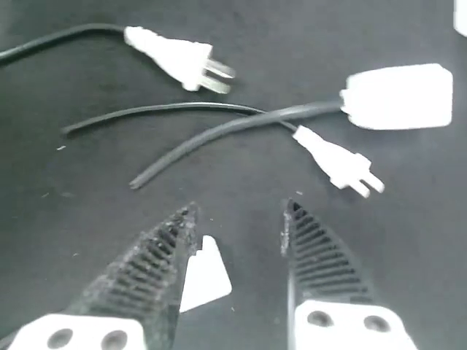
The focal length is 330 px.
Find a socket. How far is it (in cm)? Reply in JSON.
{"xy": [397, 97], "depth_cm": 17.9}
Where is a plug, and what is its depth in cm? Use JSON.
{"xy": [337, 164], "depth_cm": 18.4}
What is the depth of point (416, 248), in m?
0.219
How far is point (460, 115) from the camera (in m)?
0.210
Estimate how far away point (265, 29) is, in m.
0.181
